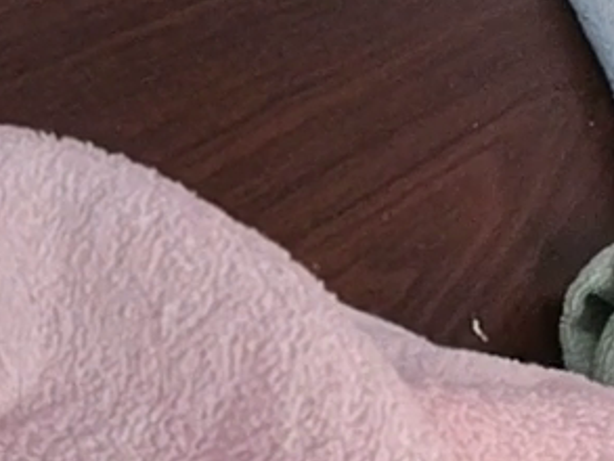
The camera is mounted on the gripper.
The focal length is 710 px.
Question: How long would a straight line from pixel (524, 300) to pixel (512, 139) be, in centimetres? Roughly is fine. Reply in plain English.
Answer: A string stretched from pixel (524, 300) to pixel (512, 139) would measure 6 cm.

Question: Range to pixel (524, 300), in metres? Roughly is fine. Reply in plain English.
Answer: Pixel (524, 300) appears at a camera distance of 0.21 m.

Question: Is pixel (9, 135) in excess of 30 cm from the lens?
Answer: no

